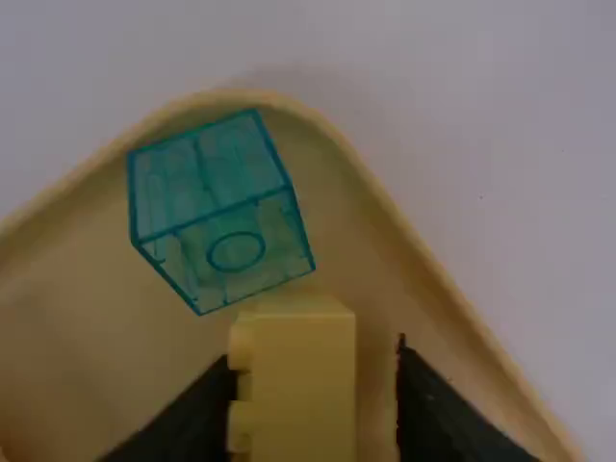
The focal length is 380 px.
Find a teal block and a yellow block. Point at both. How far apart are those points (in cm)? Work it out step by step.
Teal block: pixel (208, 198), depth ≈ 7.6 cm
Yellow block: pixel (302, 386), depth ≈ 7.1 cm
Offset in the image plane ≈ 4.1 cm
Depth offset = 7.6 - 7.1 = 0.5 cm
Distance = sqrt(offset in the image plane^2 + depth offset^2) = sqrt(4.1^2 + 0.5^2) = 4.1 cm
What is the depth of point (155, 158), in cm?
8.5
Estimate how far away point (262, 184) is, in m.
0.076
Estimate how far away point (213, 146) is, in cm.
8.5
